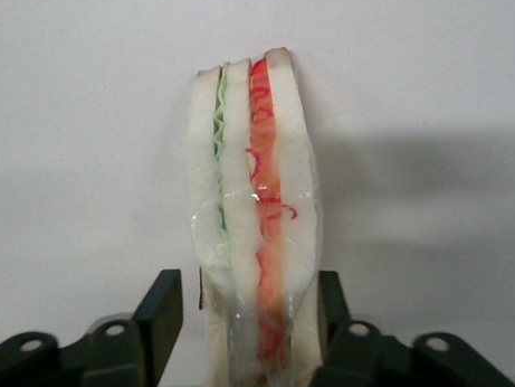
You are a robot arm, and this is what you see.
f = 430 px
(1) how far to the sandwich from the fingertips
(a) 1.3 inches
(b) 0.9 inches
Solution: (a) 1.3 inches
